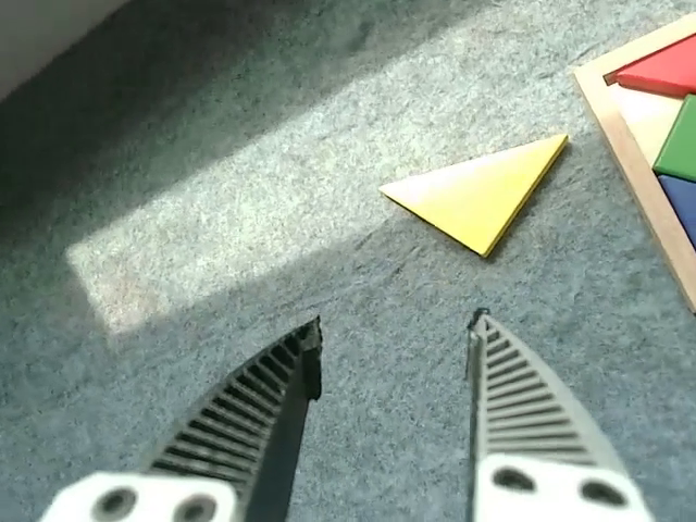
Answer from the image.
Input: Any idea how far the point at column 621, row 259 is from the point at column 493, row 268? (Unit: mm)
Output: 55
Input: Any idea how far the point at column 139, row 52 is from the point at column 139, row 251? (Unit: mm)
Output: 160
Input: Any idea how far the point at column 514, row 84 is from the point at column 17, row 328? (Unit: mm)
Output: 405
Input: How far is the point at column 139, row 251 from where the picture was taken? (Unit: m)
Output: 0.348
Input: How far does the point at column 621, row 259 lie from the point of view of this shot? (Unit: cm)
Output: 21.7
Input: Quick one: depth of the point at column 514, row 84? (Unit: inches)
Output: 9.9
